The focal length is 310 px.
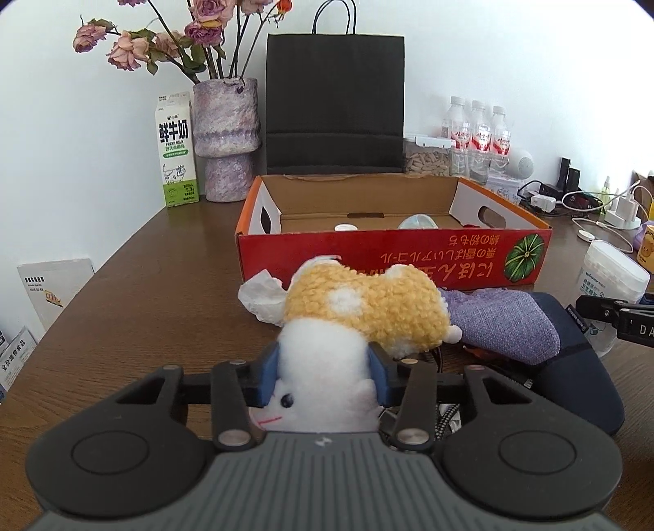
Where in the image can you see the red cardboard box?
[393,253]

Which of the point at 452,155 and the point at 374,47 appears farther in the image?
the point at 452,155

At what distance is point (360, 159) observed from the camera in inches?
21.15

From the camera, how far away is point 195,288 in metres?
0.30

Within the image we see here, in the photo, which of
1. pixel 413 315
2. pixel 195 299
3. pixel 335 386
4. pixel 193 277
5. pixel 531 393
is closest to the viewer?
pixel 531 393

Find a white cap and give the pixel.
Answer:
[346,228]

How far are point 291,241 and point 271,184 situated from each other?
0.743 ft

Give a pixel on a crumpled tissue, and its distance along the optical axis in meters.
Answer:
[262, 296], 0.223 meters

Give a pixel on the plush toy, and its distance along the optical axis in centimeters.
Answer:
[360,311], 15.2 centimeters

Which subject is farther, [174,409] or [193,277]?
[193,277]

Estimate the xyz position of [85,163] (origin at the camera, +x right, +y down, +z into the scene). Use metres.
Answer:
(-0.616, -0.284, 0.568)

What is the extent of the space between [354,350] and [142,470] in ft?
0.34

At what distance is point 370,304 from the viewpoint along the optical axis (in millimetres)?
155

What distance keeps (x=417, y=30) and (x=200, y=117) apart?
0.50m

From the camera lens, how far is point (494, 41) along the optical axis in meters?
0.50

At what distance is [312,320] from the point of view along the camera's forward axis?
0.15 m

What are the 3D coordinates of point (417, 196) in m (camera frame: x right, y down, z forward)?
(0.150, -0.124, 0.466)

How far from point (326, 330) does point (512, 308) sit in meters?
0.13

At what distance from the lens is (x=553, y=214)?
1.821 feet

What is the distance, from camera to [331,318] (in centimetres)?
14.8

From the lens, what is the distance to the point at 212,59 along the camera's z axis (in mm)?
402
